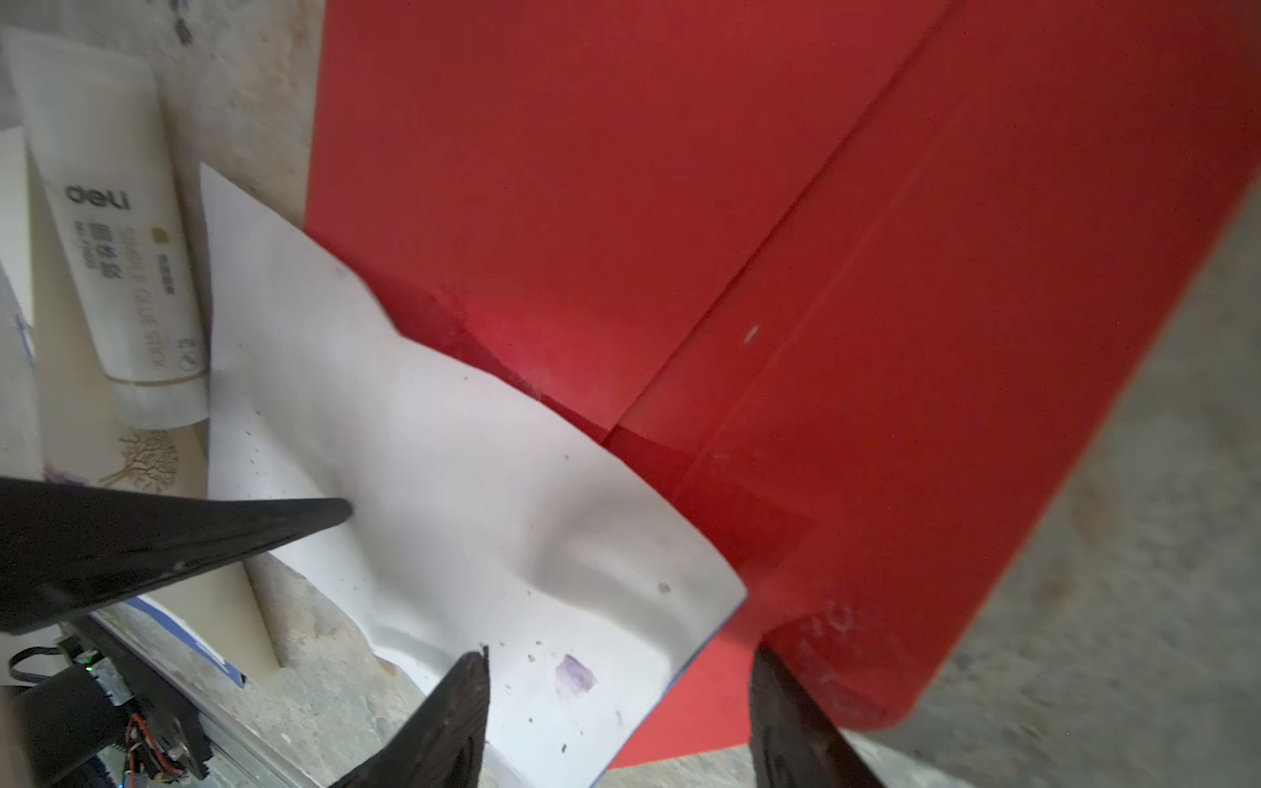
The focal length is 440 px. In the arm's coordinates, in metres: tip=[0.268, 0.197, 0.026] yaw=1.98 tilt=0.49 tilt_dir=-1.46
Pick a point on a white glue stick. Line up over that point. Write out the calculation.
White glue stick: at (89, 110)
Where the gripper would land: (624, 639)
Offset right in the picture ≈ -0.137 m
Offset up in the picture ≈ 0.112 m
Picture right, in the arm's axes = (cos(yaw), sin(yaw)) = (cos(1.98), sin(1.98)) = (-0.398, 0.917)
Picture up, in the arm's axes = (-sin(yaw), cos(yaw)) = (-0.917, -0.398)
Move = offset right × picture right + offset up × picture up = -0.137 × (-0.398, 0.917) + 0.112 × (-0.917, -0.398) = (-0.048, -0.170) m
Goal = tip + move = (0.268, 0.197) + (-0.048, -0.170) = (0.220, 0.027) m
Distance to move = √((-0.048)² + (-0.170)²) = 0.177 m
Lined up to begin with (within 0.02 m)? 0.177 ≥ 0.02, so no
